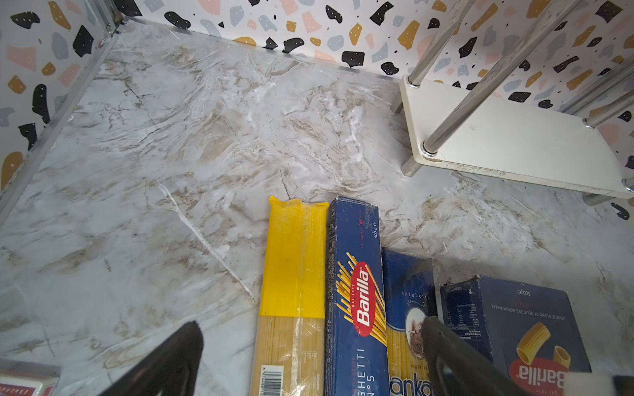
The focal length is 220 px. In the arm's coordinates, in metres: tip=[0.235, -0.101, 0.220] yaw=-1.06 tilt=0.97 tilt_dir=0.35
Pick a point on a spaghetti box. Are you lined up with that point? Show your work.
Spaghetti box: at (355, 370)
Where the gripper would land if lowered straight down: (277, 330)
Error right in the picture ≈ 0.086 m
Error up in the picture ≈ -0.037 m
Picture right, in the arm's axes = (cos(yaw), sin(yaw)) = (cos(-1.06), sin(-1.06)) = (0.489, -0.872)
Picture up, in the arm's axes = (-sin(yaw), cos(yaw)) = (0.872, 0.489)
Move = error right × picture right + error up × picture up = 0.086 × (0.489, -0.872) + (-0.037) × (0.872, 0.489) = (0.010, -0.093) m
New position = tip + move = (0.235, -0.101) + (0.010, -0.093) = (0.245, -0.194) m
Distance to move = √(0.010² + (-0.093)²) = 0.094 m
Lined up (within 0.02 m)? 0.094 ≥ 0.02, so no
